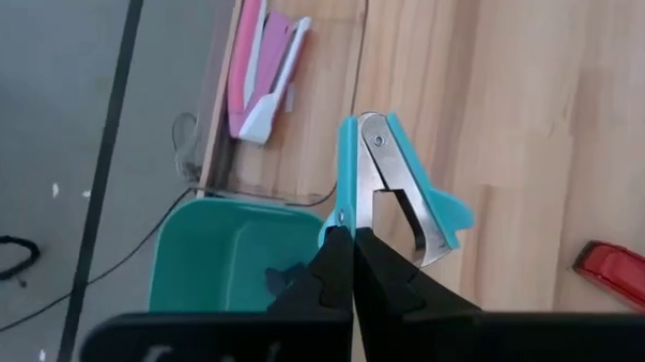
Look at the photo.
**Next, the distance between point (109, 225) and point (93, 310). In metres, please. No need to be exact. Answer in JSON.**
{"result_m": 0.4}

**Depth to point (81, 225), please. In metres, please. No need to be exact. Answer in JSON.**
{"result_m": 1.5}

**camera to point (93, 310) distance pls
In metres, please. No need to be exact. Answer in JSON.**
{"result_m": 1.4}

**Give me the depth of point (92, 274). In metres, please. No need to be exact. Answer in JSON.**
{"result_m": 1.4}

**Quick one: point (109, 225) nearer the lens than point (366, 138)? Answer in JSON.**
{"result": false}

